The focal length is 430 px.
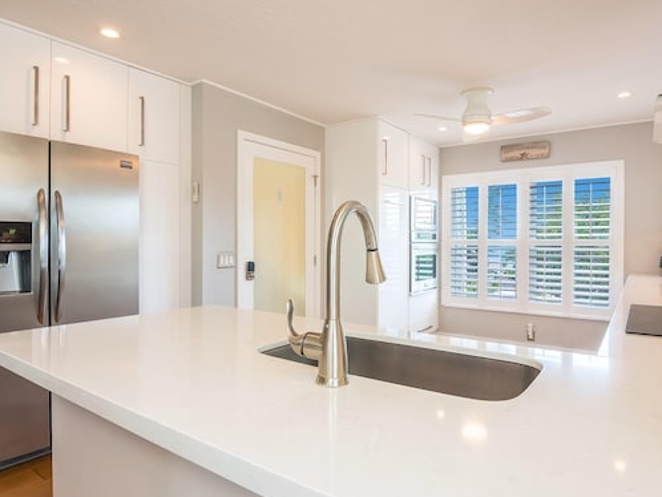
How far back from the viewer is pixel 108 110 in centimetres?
284

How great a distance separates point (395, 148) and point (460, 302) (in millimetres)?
1992

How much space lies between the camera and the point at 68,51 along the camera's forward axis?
8.74 feet

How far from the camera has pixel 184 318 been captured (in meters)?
1.81

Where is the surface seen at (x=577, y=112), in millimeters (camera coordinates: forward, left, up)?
(3837, -2233, 1229)

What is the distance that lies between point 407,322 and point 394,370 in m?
3.17

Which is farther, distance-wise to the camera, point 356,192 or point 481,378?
point 356,192

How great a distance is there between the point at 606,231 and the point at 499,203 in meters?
1.10

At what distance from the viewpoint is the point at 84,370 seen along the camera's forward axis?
1089 millimetres

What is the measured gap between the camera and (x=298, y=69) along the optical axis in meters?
3.00

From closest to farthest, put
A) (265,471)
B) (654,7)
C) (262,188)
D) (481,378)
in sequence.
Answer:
1. (265,471)
2. (481,378)
3. (654,7)
4. (262,188)

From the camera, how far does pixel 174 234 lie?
3193mm

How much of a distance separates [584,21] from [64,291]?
3194 millimetres

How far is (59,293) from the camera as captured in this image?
2.43m

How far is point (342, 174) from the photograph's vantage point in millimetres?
4283

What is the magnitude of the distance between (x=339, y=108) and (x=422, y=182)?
56.8 inches

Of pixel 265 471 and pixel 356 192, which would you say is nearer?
pixel 265 471

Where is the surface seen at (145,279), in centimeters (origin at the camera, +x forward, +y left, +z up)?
(300, 126, -22)

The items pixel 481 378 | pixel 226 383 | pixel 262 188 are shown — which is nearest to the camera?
pixel 226 383

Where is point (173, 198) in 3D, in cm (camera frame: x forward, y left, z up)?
(319, 114, 36)

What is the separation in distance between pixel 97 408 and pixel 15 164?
1.97 meters

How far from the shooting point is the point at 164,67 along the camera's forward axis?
2.97m

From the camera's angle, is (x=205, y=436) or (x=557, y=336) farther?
(x=557, y=336)
